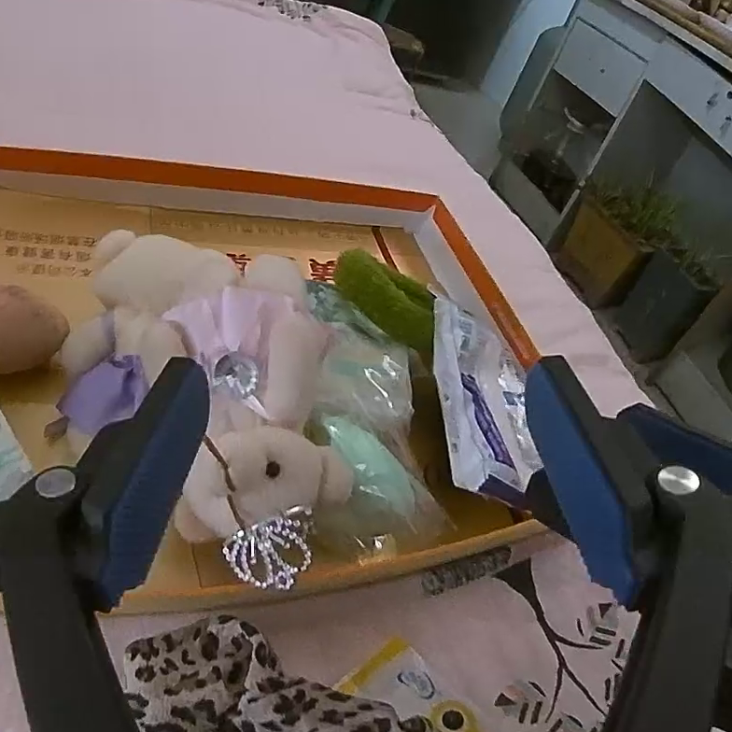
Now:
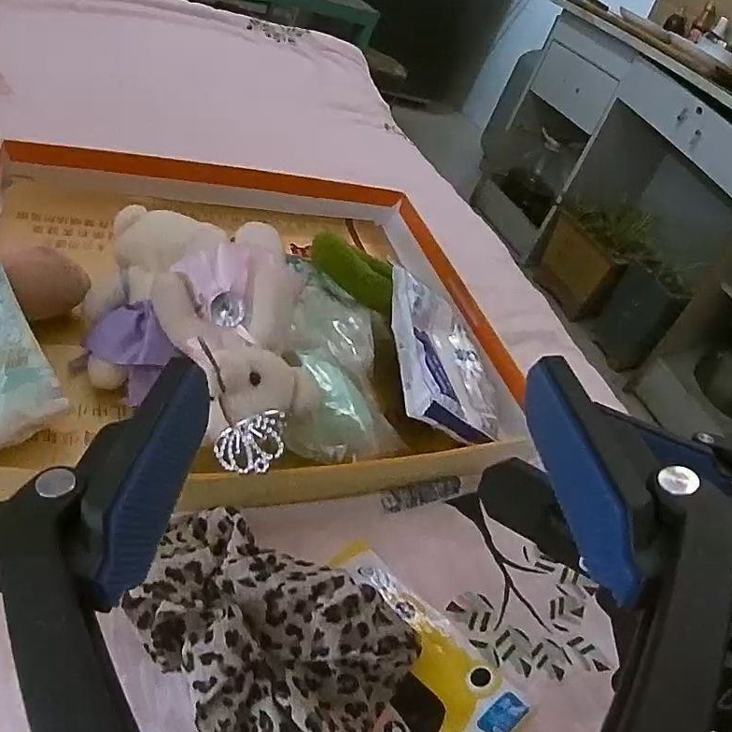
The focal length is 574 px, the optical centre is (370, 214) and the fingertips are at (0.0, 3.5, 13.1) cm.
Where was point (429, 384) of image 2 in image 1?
[480, 446]
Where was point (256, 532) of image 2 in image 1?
[278, 647]
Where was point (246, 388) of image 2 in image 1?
[263, 484]
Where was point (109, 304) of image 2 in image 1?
[91, 358]
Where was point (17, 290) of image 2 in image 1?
out of view
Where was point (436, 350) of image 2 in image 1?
[485, 398]
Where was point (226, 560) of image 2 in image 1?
[244, 698]
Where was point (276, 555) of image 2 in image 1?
[305, 687]
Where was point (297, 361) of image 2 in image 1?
[324, 437]
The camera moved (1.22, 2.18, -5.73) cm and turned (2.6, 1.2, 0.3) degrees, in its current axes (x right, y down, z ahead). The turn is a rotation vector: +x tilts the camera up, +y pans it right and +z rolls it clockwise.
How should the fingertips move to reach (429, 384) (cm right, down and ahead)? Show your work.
Match in image 1: (480, 446)
Lens distortion: too large to triangulate
Depth ≈ 27.2 cm
Right of the camera ≈ 2.9 cm
Down from the camera ≈ 8.3 cm
Offset = (right, down, depth) - fingertips = (2.9, 8.3, 27.2) - (0.0, 3.5, 13.1) = (2.9, 4.8, 14.1) cm
Would closing now pinch that exact spot? no
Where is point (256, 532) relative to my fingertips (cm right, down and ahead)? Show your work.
Match in image 1: (278, 647)
Lens distortion: too large to triangulate
Depth ≈ 20.9 cm
Right of the camera ≈ -4.8 cm
Down from the camera ≈ 13.2 cm
Offset = (right, down, depth) - fingertips = (-4.8, 13.2, 20.9) - (0.0, 3.5, 13.1) = (-4.8, 9.7, 7.8) cm
Would closing now pinch that exact spot? no
